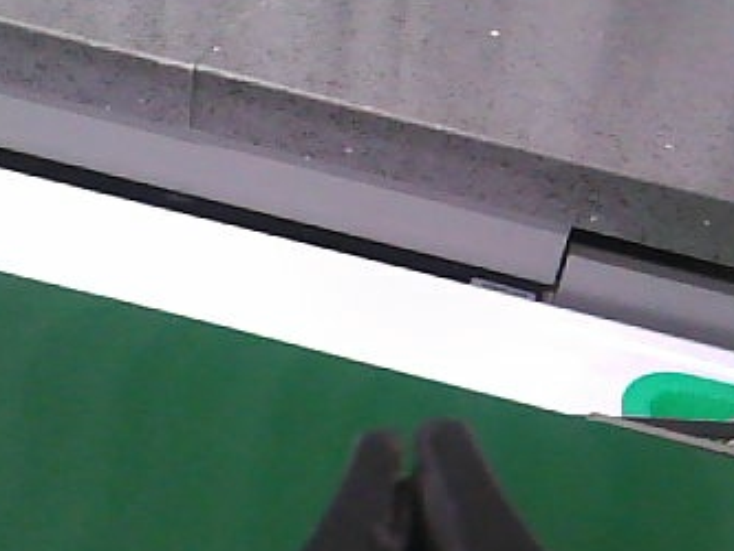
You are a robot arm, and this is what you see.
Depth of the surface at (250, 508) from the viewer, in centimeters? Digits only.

36.6

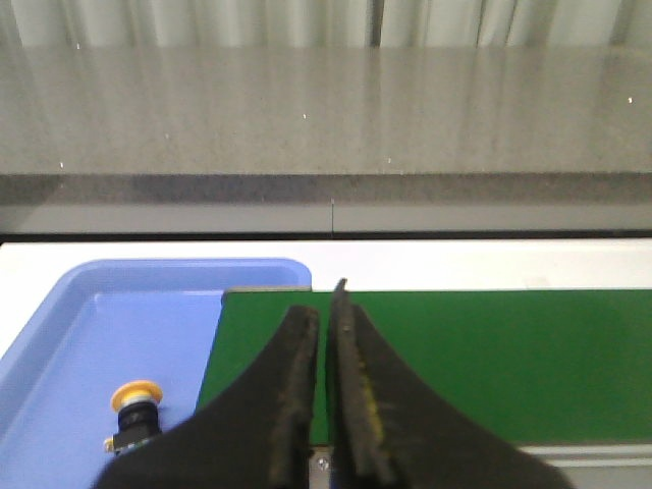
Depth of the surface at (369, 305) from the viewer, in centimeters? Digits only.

42.5

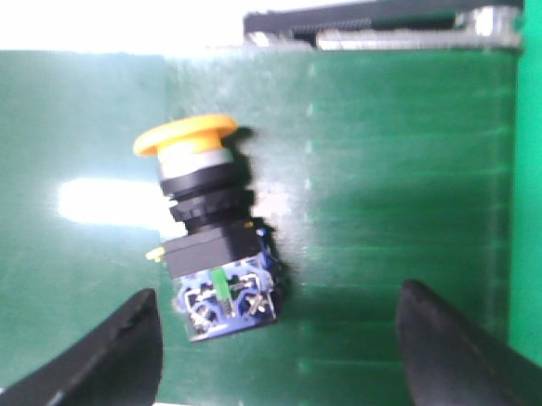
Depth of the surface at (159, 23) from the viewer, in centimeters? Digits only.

23.2

